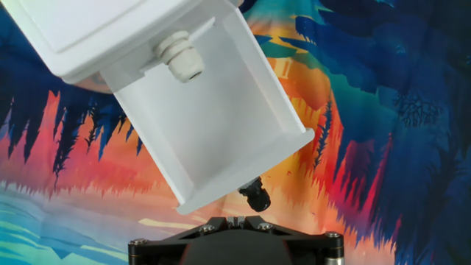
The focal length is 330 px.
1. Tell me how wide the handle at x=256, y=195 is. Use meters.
0.024 m wide.
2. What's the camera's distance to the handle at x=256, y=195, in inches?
Estimated at 14.5 in.
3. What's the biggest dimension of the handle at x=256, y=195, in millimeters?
I'd guess 38 mm.
